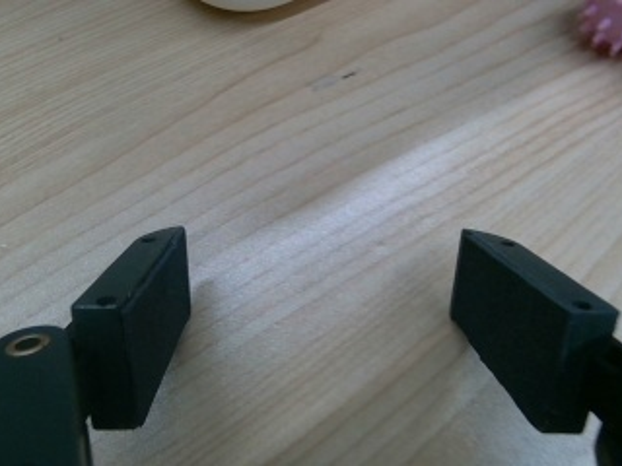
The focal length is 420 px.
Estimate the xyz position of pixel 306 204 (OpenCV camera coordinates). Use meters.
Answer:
(-0.002, -0.008, 0.121)

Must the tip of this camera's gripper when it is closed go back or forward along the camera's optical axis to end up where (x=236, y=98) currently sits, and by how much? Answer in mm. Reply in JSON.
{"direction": "forward", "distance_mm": 24}

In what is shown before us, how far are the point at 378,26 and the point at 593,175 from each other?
88 millimetres

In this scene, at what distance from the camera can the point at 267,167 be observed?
0.414ft

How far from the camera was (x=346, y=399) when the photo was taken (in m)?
0.10

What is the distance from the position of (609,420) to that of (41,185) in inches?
5.54

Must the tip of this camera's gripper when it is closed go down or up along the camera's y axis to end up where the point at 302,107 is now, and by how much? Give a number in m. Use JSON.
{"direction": "up", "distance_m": 0.048}

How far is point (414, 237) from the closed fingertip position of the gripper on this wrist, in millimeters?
28

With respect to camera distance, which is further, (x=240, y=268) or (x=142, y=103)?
(x=142, y=103)

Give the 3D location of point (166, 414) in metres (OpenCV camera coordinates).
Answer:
(-0.033, 0.042, 0.094)

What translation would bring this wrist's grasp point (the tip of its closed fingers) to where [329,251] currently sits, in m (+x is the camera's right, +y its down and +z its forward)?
(0.003, -0.003, 0.001)

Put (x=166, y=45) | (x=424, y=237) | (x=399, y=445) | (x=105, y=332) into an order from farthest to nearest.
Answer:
1. (x=166, y=45)
2. (x=424, y=237)
3. (x=399, y=445)
4. (x=105, y=332)

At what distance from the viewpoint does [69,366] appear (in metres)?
0.06

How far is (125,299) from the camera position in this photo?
0.205ft

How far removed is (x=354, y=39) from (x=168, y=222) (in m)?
0.10

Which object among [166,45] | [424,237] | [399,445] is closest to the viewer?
[399,445]

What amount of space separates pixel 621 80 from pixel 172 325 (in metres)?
0.16

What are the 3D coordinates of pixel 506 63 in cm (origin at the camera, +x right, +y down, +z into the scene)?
(6.8, -5.9, 15.2)

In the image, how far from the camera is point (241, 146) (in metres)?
0.13

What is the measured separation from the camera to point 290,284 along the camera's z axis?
0.11m

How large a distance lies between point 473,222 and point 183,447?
0.09 metres

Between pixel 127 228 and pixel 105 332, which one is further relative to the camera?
pixel 127 228

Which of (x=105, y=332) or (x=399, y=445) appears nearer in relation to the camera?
(x=105, y=332)

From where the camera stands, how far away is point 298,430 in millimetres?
95

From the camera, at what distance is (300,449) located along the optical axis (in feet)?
0.31

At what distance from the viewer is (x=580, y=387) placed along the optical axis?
6.8 cm
